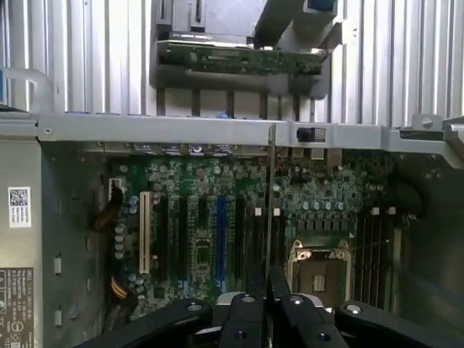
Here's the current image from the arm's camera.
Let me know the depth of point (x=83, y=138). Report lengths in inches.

8.1 in

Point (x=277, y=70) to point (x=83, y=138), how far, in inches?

8.6 in

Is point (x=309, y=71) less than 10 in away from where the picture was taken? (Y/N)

N

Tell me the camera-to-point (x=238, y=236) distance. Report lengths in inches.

14.5 in

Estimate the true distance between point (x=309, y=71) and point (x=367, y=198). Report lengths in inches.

6.3 in

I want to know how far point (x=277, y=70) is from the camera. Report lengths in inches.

13.8 in

